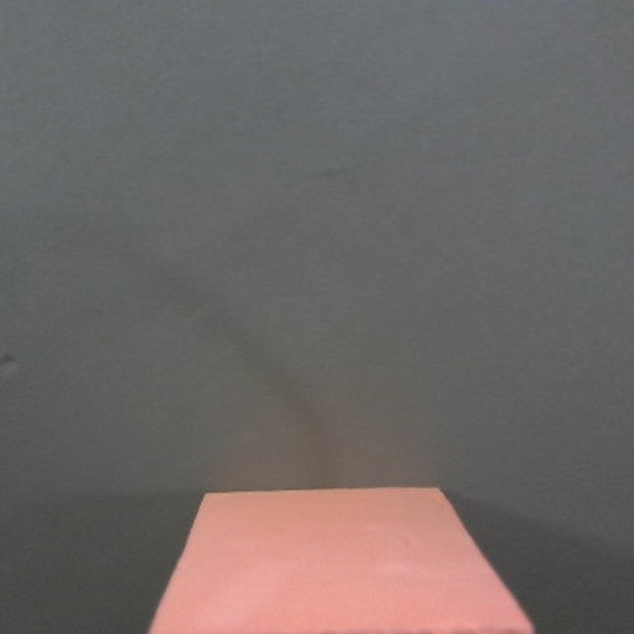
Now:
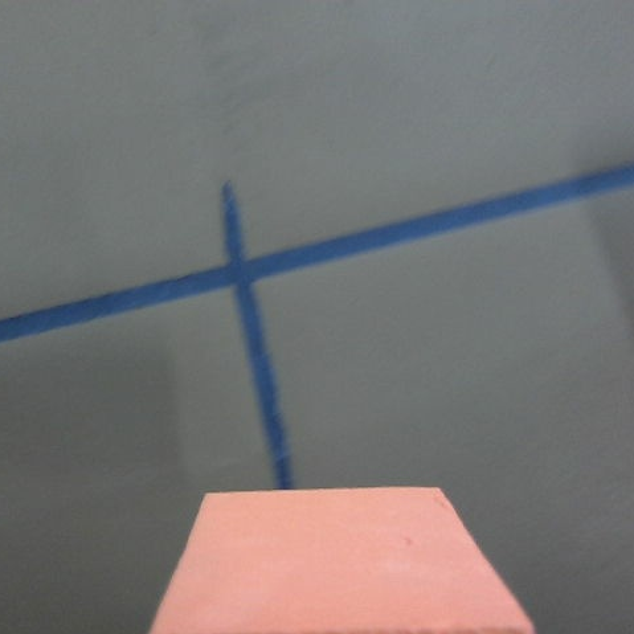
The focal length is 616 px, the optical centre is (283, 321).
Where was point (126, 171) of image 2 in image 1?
out of view
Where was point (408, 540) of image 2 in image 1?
moved
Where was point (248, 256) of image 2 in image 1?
out of view
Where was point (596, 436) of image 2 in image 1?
out of view
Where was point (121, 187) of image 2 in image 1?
out of view
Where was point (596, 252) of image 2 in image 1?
out of view
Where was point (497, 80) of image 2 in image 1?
out of view
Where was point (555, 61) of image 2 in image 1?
out of view
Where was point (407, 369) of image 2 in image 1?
out of view
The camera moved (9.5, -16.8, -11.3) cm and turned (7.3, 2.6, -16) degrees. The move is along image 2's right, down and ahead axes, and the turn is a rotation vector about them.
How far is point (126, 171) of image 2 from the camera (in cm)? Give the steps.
Match in image 1: out of view, so can't triangulate
Depth by eye ≈ 28.2 cm
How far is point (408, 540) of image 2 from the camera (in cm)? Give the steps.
Match in image 1: it moved, so can't triangulate
Depth by eye ≈ 13.9 cm
